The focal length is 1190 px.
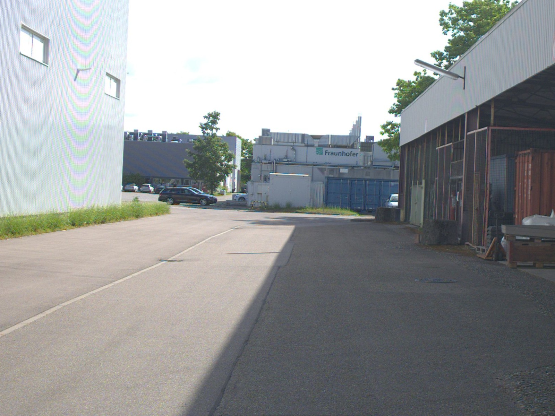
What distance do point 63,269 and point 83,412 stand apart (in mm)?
13235

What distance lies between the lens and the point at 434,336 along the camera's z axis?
499 inches

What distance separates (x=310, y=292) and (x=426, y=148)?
39022 mm

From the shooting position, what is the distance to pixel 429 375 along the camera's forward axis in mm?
9974

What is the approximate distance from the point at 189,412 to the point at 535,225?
66.8 feet

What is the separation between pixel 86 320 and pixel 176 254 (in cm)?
1422

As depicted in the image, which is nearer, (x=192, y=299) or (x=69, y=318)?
(x=69, y=318)

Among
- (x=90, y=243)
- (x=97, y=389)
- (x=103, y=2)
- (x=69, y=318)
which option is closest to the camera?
(x=97, y=389)

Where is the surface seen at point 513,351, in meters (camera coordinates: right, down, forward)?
(2.31, 1.39, 11.64)

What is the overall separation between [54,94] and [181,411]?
36.3 metres

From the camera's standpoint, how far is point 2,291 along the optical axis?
16.6m

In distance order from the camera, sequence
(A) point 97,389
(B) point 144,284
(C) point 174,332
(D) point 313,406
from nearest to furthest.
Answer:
1. (D) point 313,406
2. (A) point 97,389
3. (C) point 174,332
4. (B) point 144,284

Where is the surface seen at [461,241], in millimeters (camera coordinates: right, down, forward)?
(5282, 940, 34066)

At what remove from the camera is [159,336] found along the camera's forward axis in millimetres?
12315

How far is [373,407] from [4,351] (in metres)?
4.22

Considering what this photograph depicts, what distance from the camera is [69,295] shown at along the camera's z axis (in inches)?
652

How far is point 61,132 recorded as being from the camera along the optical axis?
4481 centimetres

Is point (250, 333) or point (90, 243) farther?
point (90, 243)

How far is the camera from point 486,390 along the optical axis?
367 inches

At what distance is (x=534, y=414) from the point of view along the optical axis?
8.37 metres

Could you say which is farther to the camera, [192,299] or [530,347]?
[192,299]

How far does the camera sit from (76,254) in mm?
25053

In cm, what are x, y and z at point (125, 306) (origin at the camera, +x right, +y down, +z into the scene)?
(-195, 125, 1525)
